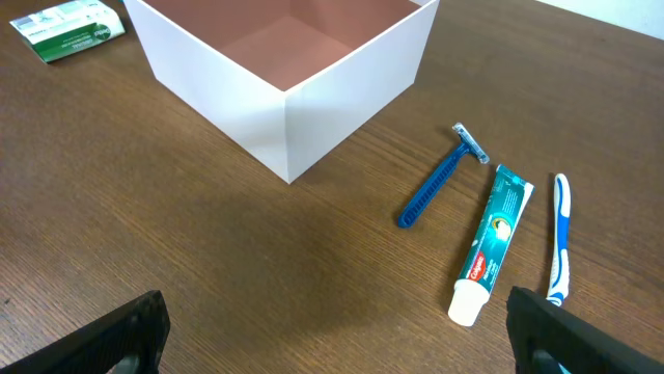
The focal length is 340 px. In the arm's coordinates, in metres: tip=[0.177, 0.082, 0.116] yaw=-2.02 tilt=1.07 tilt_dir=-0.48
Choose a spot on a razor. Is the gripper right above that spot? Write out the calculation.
Razor: at (469, 147)
Spot straight below the gripper: below the image
Error right in the image ≈ 0.135 m
Error up in the image ≈ 0.184 m
Image right, in the arm's axes = (cos(yaw), sin(yaw)) = (cos(-2.02), sin(-2.02)) = (-0.434, -0.901)
Image up, in the arm's axes = (-sin(yaw), cos(yaw)) = (0.901, -0.434)
Move = error right × image right + error up × image up = 0.135 × (-0.434, -0.901) + 0.184 × (0.901, -0.434) = (0.107, -0.201) m
Target = tip + move = (0.177, 0.082) + (0.107, -0.201) = (0.284, -0.119) m
Distance to move = √(0.107² + (-0.201)²) = 0.228 m
Lined up (within 0.02 m)? 0.228 ≥ 0.02, so no
